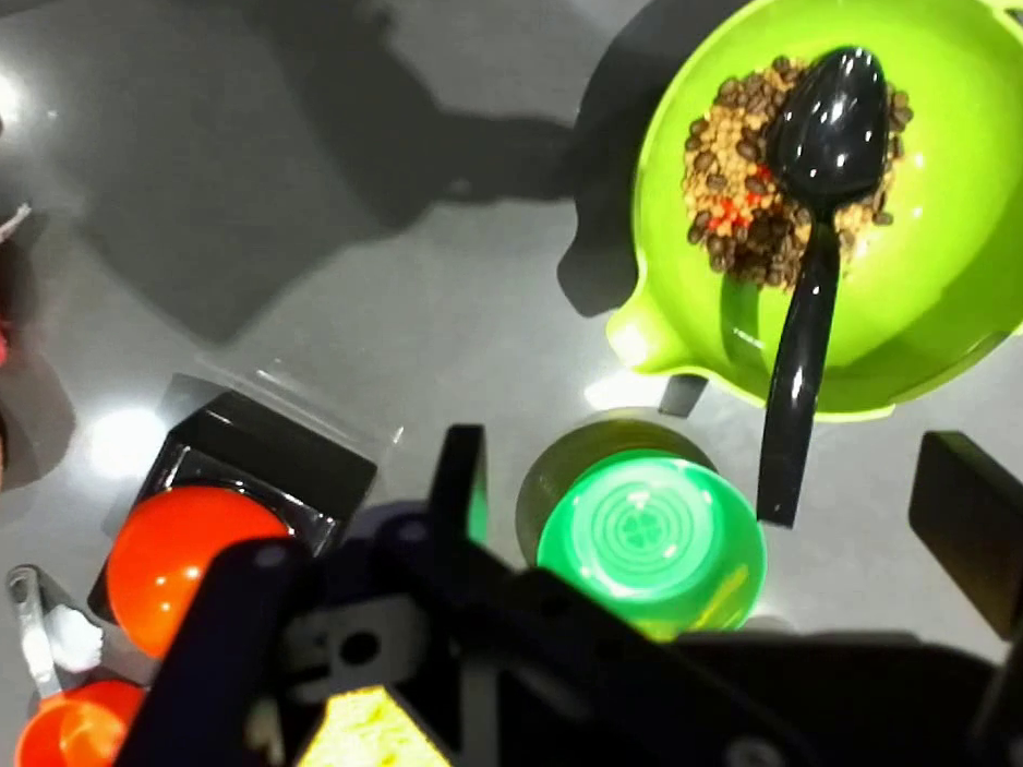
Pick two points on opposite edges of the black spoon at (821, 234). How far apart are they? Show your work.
Physical size ≈ 18.5 cm
Endpoints: (807, 455), (833, 51)
Size in the image = √((833 - 807)² + (455 - 51)²) = 405 px
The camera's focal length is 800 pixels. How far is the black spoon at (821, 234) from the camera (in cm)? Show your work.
Depth = focal length · physical size / size in the image = 800 · 18.5 / 405 = 36.5 cm
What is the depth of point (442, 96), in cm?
40.6
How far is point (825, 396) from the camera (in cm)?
39.5
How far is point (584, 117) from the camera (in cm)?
40.8
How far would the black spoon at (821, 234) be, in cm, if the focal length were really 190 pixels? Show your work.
Depth = focal length · physical size / size in the image = 190 · 18.5 / 405 = 8.7 cm
